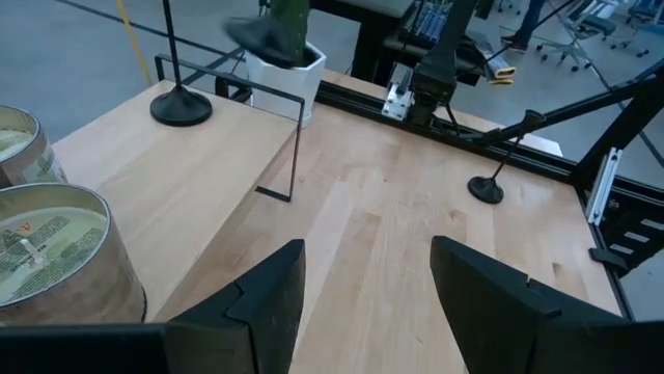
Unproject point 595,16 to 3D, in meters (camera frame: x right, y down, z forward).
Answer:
(3.539, -2.372, 4.516)

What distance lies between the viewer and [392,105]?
0.779 m

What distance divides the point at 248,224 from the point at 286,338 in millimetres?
417

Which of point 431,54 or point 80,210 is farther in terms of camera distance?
point 431,54

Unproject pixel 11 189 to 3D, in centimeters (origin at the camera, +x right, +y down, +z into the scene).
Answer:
(-17.2, -0.1, 17.7)

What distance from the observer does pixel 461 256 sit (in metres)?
0.087

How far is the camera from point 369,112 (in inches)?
29.77

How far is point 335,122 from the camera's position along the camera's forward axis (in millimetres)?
726

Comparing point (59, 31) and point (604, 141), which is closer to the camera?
point (604, 141)

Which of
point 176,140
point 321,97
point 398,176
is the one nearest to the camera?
point 176,140

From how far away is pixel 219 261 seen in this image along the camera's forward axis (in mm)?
433

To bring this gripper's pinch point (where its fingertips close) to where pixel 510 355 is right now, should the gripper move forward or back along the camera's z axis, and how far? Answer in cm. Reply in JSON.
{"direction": "back", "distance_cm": 4.4}

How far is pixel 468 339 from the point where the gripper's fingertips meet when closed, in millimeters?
40

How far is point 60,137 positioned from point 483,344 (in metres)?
2.197

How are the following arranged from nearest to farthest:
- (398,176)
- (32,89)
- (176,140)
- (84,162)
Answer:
(84,162) < (176,140) < (398,176) < (32,89)

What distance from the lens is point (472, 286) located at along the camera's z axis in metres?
0.080

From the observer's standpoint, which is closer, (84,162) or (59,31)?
(84,162)

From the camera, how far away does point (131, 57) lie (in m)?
2.417

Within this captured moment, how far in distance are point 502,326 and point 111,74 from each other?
108.21 inches

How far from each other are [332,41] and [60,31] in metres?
2.118

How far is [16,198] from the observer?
17.9 cm

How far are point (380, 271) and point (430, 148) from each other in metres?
0.358

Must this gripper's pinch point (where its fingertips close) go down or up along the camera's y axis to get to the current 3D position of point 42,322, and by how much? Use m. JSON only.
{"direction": "down", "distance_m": 0.041}

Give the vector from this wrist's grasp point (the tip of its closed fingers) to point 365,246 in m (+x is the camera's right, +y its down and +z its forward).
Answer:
(0.035, 0.063, 0.384)

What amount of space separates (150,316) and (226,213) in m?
0.104

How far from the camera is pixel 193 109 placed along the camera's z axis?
1.284ft

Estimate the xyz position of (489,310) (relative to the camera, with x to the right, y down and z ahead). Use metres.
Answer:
(0.034, 0.026, 0.073)
